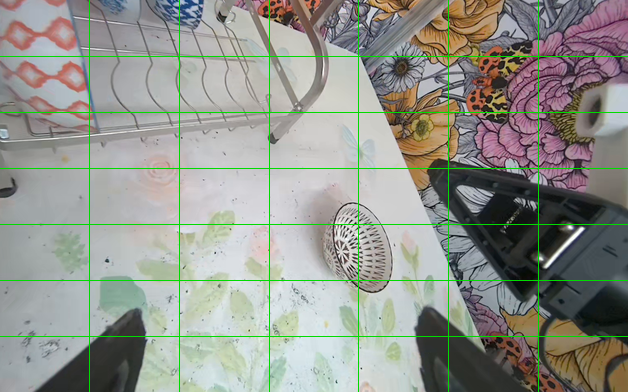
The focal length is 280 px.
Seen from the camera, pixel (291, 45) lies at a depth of 22.2 inches.
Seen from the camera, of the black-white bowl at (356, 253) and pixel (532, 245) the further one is the black-white bowl at (356, 253).
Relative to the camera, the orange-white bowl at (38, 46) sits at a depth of 5.5 inches.
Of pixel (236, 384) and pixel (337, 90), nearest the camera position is pixel (236, 384).
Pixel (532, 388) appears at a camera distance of 25.7 inches.
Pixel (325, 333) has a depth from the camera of 15.0 inches.
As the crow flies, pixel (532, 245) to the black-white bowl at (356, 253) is 11.0 inches.
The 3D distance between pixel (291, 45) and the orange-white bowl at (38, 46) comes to 19.3 inches.
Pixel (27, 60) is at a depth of 5.6 inches.
